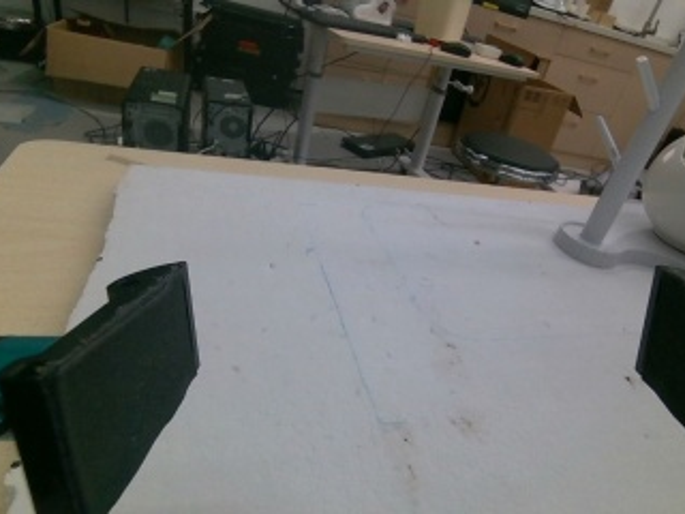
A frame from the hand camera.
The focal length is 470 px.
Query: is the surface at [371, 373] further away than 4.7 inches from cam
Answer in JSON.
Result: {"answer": true}
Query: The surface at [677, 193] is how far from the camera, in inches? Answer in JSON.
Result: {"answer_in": 16.0}
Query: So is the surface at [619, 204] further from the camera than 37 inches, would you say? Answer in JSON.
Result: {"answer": false}
